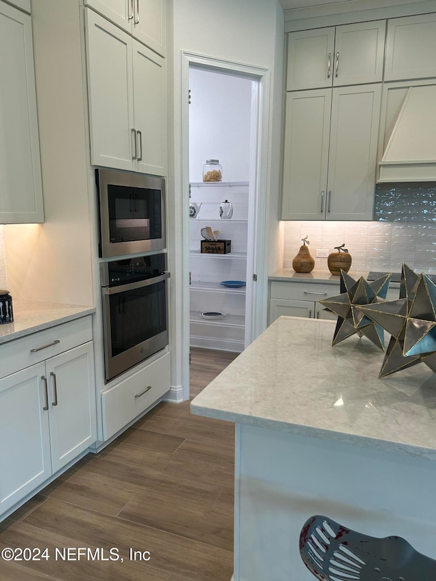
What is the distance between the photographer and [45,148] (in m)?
2.36

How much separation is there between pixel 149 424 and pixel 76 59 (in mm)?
2227

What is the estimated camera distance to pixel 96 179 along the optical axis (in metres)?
2.31

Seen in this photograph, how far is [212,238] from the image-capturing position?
457 centimetres

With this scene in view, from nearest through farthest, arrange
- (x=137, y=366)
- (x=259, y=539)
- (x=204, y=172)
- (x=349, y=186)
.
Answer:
(x=259, y=539)
(x=137, y=366)
(x=349, y=186)
(x=204, y=172)

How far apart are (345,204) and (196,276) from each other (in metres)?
1.90

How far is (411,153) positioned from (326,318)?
1.38m

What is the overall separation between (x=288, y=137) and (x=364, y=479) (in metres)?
3.05

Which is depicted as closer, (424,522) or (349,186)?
(424,522)

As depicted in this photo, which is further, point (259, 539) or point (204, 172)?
point (204, 172)

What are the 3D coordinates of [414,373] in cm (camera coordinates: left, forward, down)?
(-61, 134, 26)

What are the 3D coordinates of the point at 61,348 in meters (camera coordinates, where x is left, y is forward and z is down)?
(0.80, 2.21, 0.30)

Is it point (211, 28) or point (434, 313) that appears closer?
point (434, 313)

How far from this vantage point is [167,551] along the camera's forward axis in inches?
72.7

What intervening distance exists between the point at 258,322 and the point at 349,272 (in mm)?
919

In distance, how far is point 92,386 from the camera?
246 centimetres

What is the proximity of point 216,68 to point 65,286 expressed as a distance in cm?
187

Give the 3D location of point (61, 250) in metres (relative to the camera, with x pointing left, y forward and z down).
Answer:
(0.88, 2.43, -0.22)

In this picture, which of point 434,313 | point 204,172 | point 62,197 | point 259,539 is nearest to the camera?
point 434,313

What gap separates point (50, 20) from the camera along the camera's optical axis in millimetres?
2209

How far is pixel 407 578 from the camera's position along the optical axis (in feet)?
2.75

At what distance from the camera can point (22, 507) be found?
2109 millimetres

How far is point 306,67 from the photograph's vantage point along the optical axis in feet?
11.5
